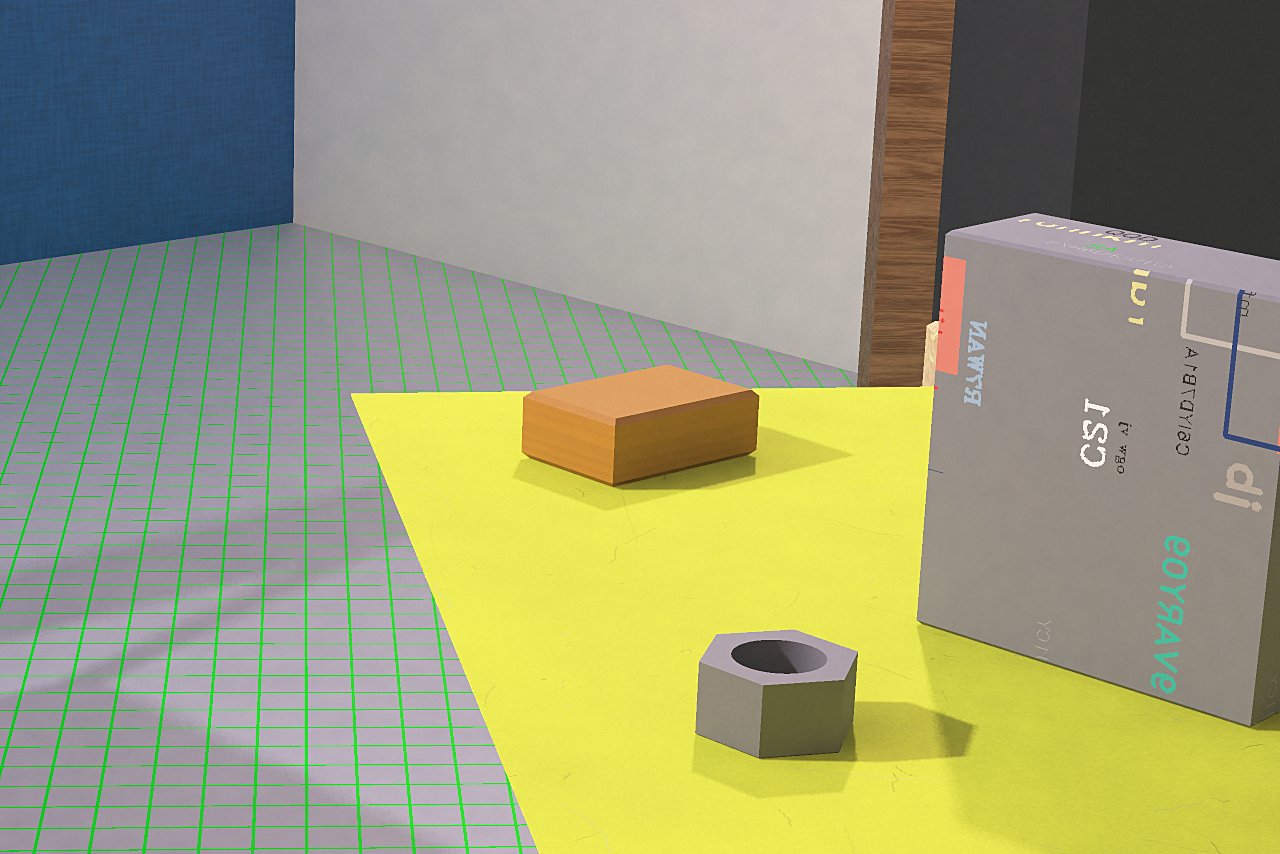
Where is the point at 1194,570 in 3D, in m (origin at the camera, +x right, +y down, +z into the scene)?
(0.100, 0.026, 0.501)

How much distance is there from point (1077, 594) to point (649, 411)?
5.51 inches

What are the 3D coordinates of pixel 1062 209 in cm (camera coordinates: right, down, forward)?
(27.6, -14.2, 180.7)

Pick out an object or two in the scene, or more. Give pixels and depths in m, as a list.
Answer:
- block (639, 424): 0.625 m

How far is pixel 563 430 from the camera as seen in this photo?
633mm

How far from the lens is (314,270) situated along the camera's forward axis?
4.41m

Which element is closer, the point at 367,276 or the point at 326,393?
the point at 326,393

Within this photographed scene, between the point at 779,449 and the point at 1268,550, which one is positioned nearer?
the point at 1268,550

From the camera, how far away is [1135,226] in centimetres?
179.6

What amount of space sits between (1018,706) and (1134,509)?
4.2 centimetres

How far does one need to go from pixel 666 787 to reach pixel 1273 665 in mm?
118

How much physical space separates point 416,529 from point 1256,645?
0.18 metres

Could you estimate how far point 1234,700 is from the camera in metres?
0.50

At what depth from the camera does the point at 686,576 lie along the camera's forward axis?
1.863ft

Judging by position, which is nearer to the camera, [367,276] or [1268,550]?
[1268,550]

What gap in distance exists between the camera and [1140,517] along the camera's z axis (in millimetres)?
506

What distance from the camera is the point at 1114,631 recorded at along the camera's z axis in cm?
51.5

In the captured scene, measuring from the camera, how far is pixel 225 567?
299.4cm
